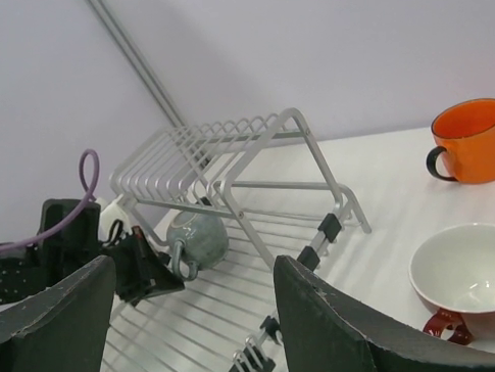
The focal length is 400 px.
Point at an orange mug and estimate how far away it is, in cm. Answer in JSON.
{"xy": [472, 158], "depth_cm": 52.5}
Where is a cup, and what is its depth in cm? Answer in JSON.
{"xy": [197, 236], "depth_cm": 62.7}
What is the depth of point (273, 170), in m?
0.885
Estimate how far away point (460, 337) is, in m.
0.375
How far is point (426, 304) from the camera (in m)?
0.392
